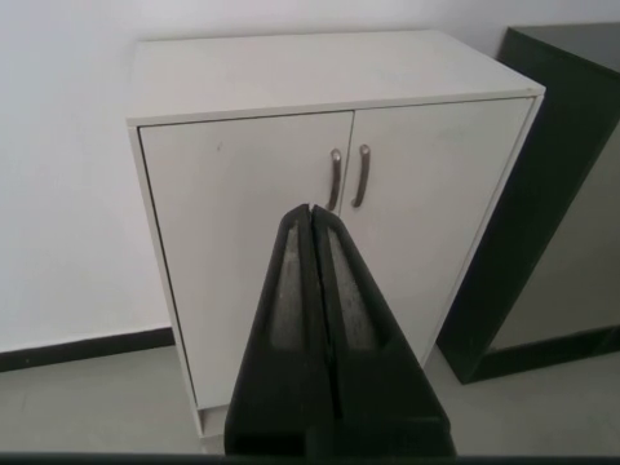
<question>What's the distance to the spot at 441,240 from the camera position? A rough figure will do.</question>
<answer>The z-distance from the camera to the spot at 441,240 is 32 inches.</answer>
<question>What's the distance to the spot at 164,208 from the camera position? A rough figure will do.</question>
<answer>The z-distance from the camera to the spot at 164,208 is 22 inches.</answer>
<question>What's the distance to the spot at 562,372 from the camera position? A rough figure will do.</question>
<answer>The z-distance from the camera to the spot at 562,372 is 53 inches.</answer>
<question>What's the distance to the spot at 437,145 from the camera position? A rough figure will do.</question>
<answer>The z-distance from the camera to the spot at 437,145 is 26 inches.</answer>
<question>What's the distance to the spot at 508,359 from the camera position? A rough figure will do.</question>
<answer>The z-distance from the camera to the spot at 508,359 is 50 inches.</answer>
<question>What's the distance to the spot at 100,376 from the camera position? A rough figure will do.</question>
<answer>The z-distance from the camera to the spot at 100,376 is 43 inches.</answer>
<question>distance from the spot at 437,145 to the spot at 441,240? A rough figure will do.</question>
<answer>Going straight from the spot at 437,145 to the spot at 441,240 covers 9 inches.</answer>
<question>Give the depth of the spot at 141,229 relative to the camera. A rough figure will do.</question>
<answer>Along the camera's viewing axis, the spot at 141,229 is 36 inches out.</answer>
